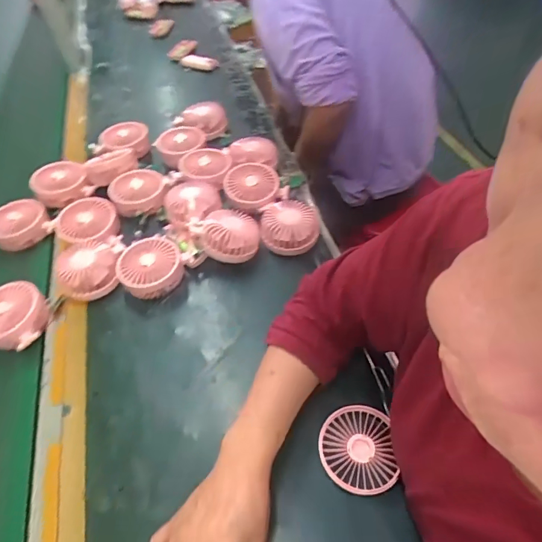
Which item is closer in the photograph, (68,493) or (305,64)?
(68,493)

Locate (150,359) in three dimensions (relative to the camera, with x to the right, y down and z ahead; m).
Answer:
(-0.154, 0.113, 0.528)

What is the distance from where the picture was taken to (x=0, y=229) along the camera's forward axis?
66.0cm

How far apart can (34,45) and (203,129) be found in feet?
2.043

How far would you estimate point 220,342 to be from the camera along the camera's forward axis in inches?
20.97

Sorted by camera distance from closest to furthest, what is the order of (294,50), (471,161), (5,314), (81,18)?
(5,314) → (294,50) → (81,18) → (471,161)

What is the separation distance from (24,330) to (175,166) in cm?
36.4

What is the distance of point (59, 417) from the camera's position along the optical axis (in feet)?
1.578

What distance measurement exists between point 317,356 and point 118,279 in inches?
11.74

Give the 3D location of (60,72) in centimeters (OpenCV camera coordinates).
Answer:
(-55.1, -52.0, 108.4)

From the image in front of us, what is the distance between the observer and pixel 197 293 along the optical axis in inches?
23.69

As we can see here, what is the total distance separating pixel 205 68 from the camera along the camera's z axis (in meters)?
1.003

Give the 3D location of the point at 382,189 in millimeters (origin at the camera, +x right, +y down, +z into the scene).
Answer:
(237, -173, 880)

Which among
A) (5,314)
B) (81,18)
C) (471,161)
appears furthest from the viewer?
(471,161)

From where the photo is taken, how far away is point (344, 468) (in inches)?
16.92

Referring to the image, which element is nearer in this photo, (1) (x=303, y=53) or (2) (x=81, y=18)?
(1) (x=303, y=53)

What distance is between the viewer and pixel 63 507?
416 mm

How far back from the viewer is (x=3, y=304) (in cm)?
54.9

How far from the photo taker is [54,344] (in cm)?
54.3

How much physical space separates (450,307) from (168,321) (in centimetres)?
38.7

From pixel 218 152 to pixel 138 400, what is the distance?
441mm

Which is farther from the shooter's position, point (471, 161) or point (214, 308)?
point (471, 161)

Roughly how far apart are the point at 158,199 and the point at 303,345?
359 millimetres
